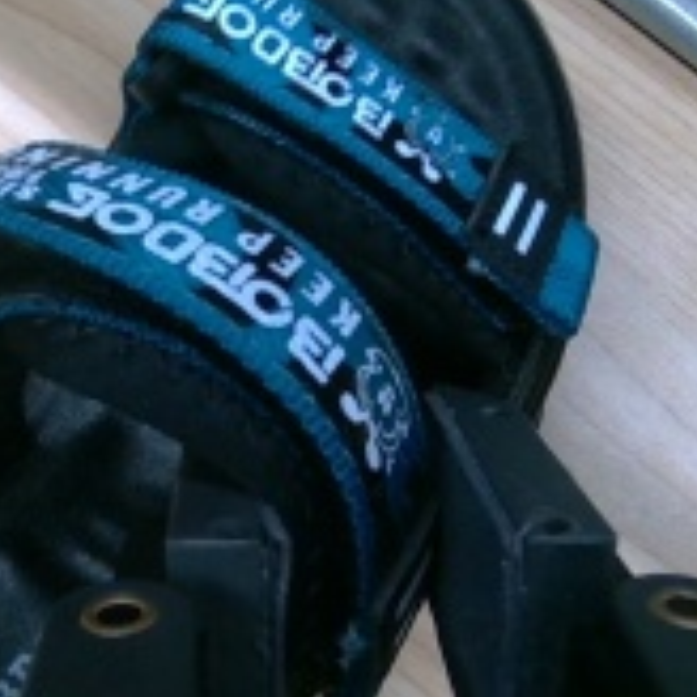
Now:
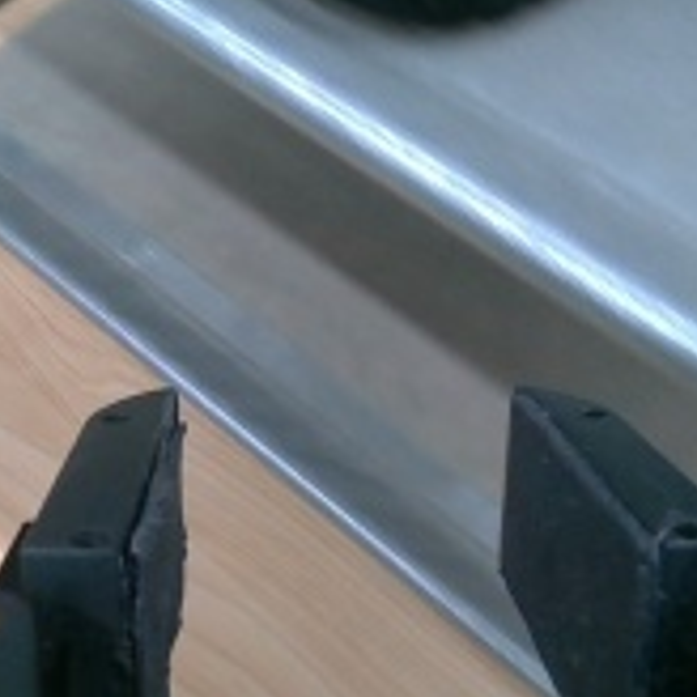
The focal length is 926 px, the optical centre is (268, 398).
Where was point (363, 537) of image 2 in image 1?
out of view
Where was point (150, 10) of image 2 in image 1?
out of view
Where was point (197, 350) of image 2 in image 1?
out of view
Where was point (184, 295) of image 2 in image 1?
out of view
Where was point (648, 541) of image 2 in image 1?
on the gripper
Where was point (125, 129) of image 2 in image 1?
out of view
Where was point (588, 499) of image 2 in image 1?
on the gripper
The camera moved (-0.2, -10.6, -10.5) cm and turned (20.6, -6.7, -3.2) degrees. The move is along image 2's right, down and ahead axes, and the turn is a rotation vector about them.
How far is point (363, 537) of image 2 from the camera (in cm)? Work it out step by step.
Same point in image 1: out of view, so can't triangulate
Estimated depth: about 31.8 cm
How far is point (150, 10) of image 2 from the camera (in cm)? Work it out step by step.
Same point in image 1: out of view, so can't triangulate
Estimated depth: about 17.4 cm
